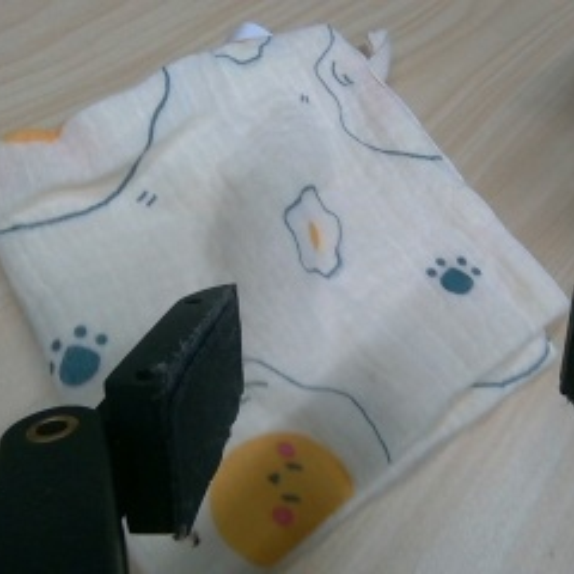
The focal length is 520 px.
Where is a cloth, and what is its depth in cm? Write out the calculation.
Position in the image: (254, 173)
Endpoints: (180, 61), (377, 489)
Apparent size = √((377 - 180)² + (489 - 61)²) = 471 px
True size ≈ 15.6 cm
Distance from the camera = focal length × true size / apparent size = 520 × 15.6 / 471 = 17.2 cm
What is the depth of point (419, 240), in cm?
18.0
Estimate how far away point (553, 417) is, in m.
0.176
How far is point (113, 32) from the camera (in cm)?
20.8
